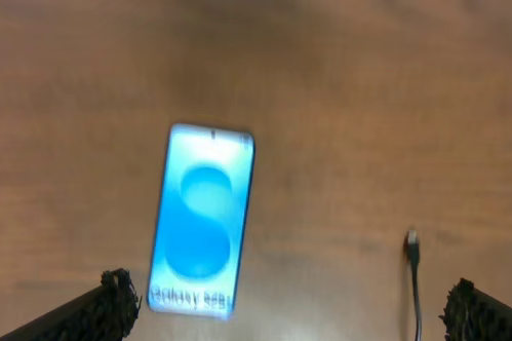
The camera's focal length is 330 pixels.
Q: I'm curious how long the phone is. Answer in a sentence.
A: End to end, the phone spans about 16.1 cm.
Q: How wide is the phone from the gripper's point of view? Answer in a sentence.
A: Measured across, the phone comes to 7.3 cm.
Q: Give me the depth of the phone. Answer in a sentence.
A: The phone sits 28.6 cm from the camera.
